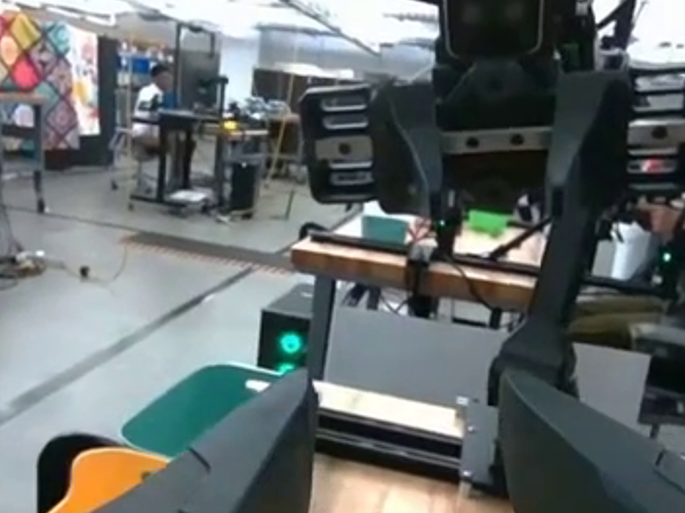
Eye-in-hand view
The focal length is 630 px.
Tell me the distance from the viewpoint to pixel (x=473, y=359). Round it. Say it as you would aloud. one hundred fifty-eight centimetres
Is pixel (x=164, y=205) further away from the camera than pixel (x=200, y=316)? yep
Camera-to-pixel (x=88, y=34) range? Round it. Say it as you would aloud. five hundred forty-six centimetres
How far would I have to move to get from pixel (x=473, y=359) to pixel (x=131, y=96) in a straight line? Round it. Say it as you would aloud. four hundred ninety-three centimetres
